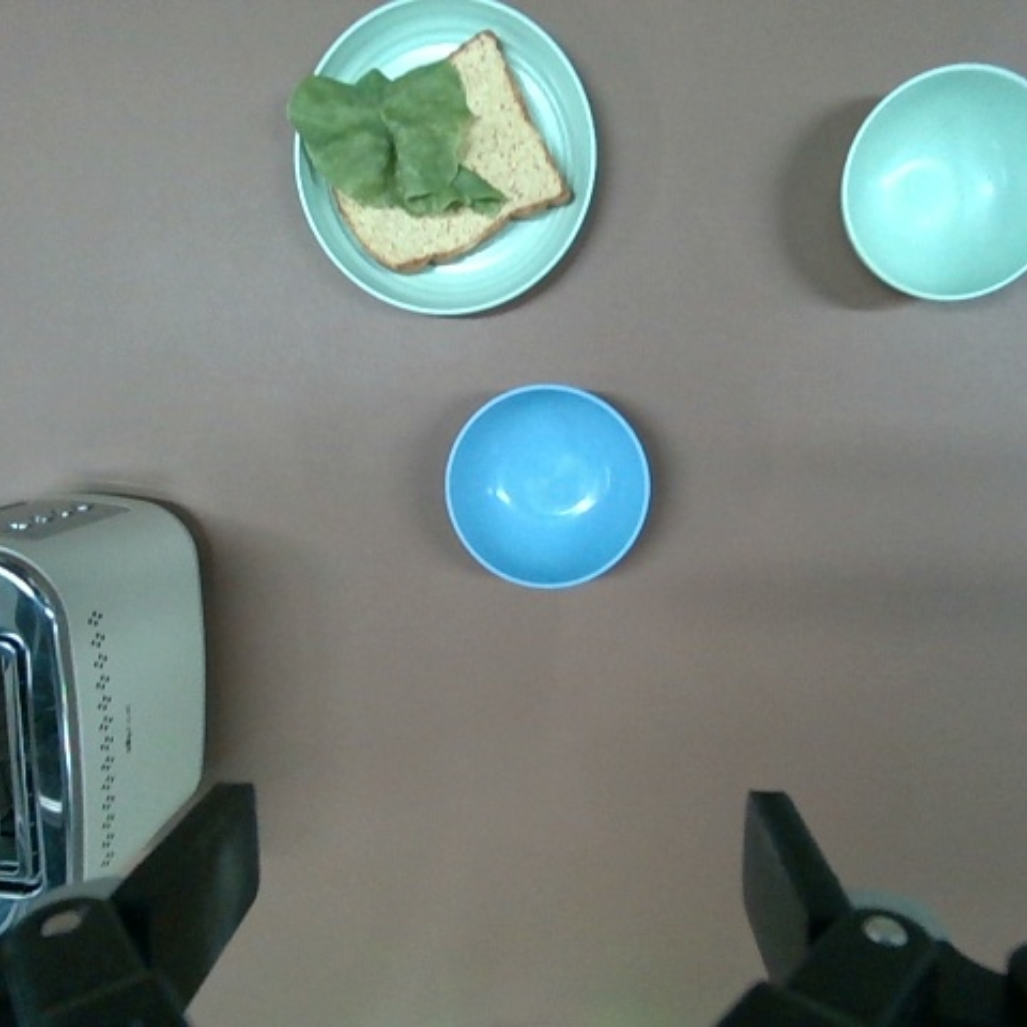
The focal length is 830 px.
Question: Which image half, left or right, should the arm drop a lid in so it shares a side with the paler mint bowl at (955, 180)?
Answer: right

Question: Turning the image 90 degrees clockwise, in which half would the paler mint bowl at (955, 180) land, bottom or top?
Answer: bottom

